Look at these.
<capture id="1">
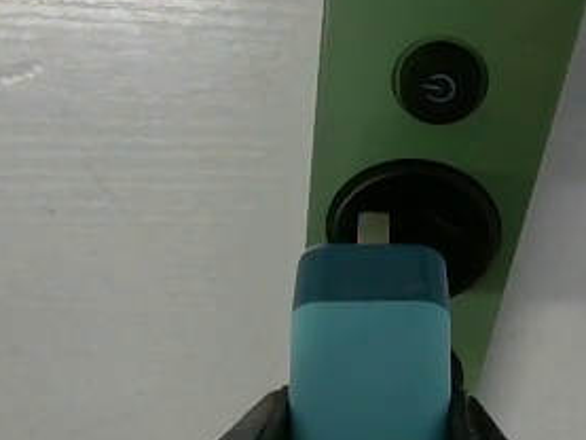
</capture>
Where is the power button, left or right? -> right
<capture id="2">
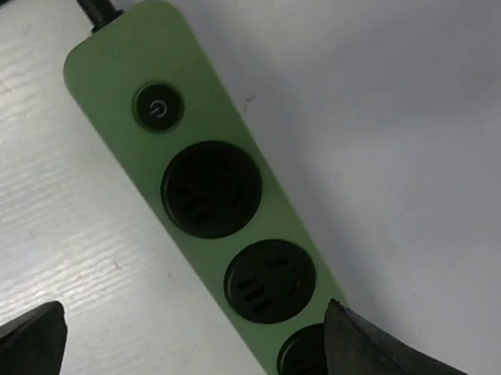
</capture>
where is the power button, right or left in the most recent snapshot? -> left
